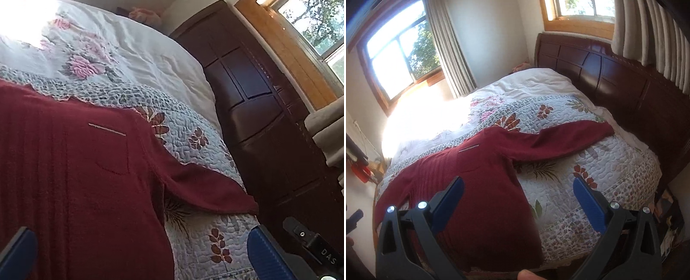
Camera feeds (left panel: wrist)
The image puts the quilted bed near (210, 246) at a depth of 621 mm.
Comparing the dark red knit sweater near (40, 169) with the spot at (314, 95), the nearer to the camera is the dark red knit sweater near (40, 169).
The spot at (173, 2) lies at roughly 2113 mm from the camera.
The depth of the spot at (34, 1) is 999 mm.
